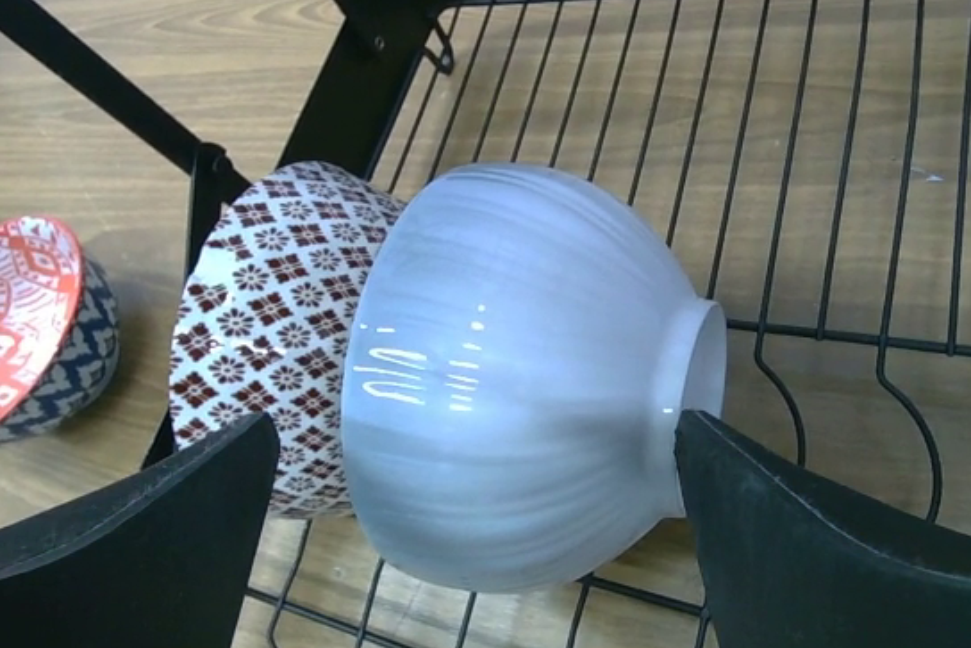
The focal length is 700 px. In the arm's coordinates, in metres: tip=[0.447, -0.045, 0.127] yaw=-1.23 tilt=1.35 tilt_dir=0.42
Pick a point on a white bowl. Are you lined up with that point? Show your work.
White bowl: pixel (534, 341)
Going straight down, the gripper lands at: (472, 428)
Error right in the picture ≈ 0.016 m
Error up in the picture ≈ 0.015 m
Picture right, in the arm's axes = (cos(yaw), sin(yaw)) = (cos(-1.23), sin(-1.23)) = (0.334, -0.942)
Picture up, in the arm's axes = (-sin(yaw), cos(yaw)) = (0.942, 0.334)
Move = error right · picture right + error up · picture up = 0.016 · (0.334, -0.942) + 0.015 · (0.942, 0.334) = (0.019, -0.010) m
Goal = tip + move = (0.447, -0.045) + (0.019, -0.010) = (0.466, -0.055) m
Distance to move = √(0.019² + (-0.010)²) = 0.021 m
Lined up (within 0.02 m)? 0.021 ≥ 0.02, so no
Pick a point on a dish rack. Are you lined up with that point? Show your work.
Dish rack: pixel (605, 41)
Going straight down, the gripper lands at: (472, 428)
Error right in the picture ≈ 0.023 m
Error up in the picture ≈ 0.216 m
Picture right, in the arm's axes = (cos(yaw), sin(yaw)) = (cos(-1.23), sin(-1.23)) = (0.334, -0.942)
Picture up, in the arm's axes = (-sin(yaw), cos(yaw)) = (0.942, 0.334)
Move = error right · picture right + error up · picture up = 0.023 · (0.334, -0.942) + 0.216 · (0.942, 0.334) = (0.211, 0.050) m
Goal = tip + move = (0.447, -0.045) + (0.211, 0.050) = (0.658, 0.005) m
Distance to move = √(0.211² + 0.050²) = 0.217 m
Lined up (within 0.02 m)? 0.217 ≥ 0.02, so no
